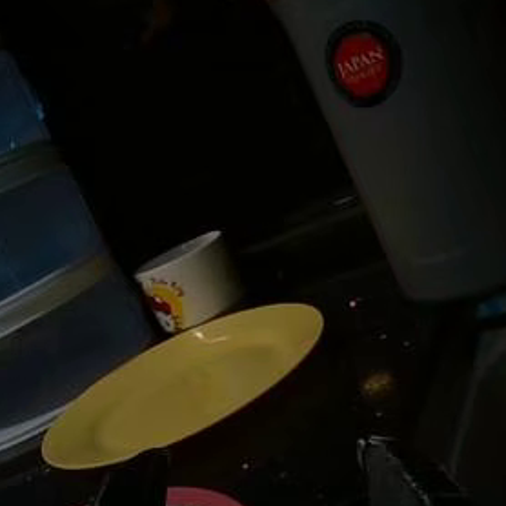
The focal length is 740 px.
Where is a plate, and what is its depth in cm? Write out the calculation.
Location: (204, 374)
Edges: (43, 455), (322, 316)
Size in pixels = sqrt((322 - 43)^2 + (455 - 316)^2) = 312 px
Actual size: about 21.2 cm
Distance = focal length * actual size / size in pixels = 740 * 21.2 / 312 = 50.3 cm
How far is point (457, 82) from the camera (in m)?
0.415
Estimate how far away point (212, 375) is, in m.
0.548
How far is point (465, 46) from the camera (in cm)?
41.0
